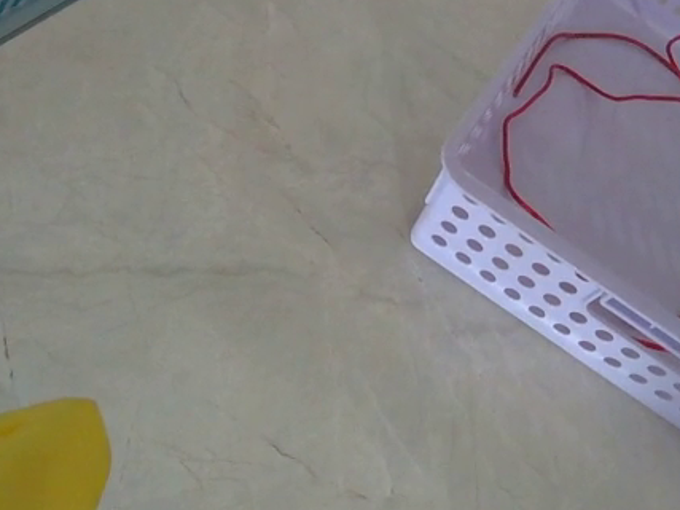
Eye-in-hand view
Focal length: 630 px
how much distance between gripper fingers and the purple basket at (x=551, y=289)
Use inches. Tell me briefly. roughly 8 inches
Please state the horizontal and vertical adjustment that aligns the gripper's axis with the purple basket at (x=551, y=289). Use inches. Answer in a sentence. The gripper should go 3 inches right and 4 inches down.
